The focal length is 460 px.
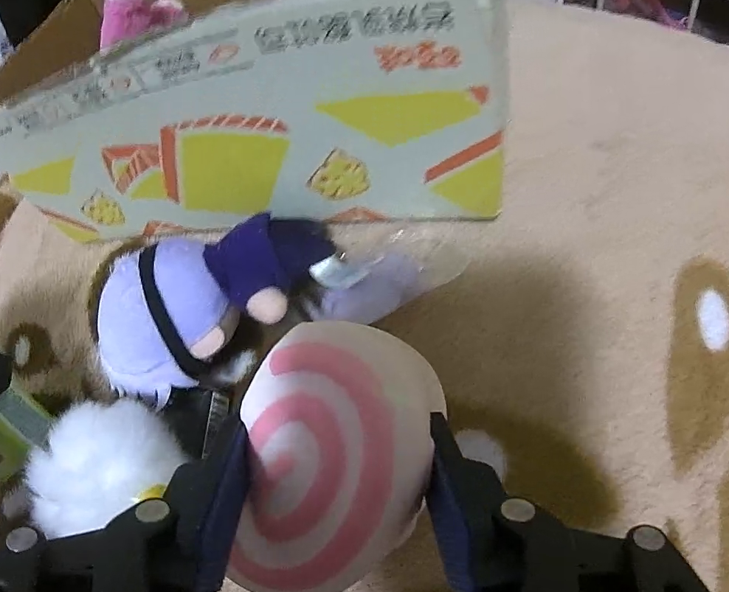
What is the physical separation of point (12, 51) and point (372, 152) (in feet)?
3.54

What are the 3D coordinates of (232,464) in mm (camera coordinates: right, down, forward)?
(-28, 36, 90)

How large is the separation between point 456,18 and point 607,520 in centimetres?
17.2

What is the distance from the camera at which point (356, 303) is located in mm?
169

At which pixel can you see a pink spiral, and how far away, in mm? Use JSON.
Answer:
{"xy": [330, 468], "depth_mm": 96}

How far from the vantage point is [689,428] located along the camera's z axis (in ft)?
0.46

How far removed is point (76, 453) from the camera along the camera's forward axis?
120 millimetres

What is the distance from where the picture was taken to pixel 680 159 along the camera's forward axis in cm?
18.9

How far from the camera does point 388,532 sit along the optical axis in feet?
0.30

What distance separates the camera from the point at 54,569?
0.06 m

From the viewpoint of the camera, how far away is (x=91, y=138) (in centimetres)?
15.4

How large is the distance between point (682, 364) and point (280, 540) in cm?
16.3

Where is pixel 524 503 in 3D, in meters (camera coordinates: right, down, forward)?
(0.031, 0.039, 0.076)

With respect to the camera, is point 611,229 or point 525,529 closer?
point 525,529

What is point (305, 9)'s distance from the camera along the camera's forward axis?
0.11 meters

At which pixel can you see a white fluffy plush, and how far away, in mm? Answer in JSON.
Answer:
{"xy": [101, 468], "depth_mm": 118}

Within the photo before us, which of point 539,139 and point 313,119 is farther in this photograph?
point 539,139

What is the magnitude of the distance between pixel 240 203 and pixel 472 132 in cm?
10.5

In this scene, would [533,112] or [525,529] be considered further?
[533,112]
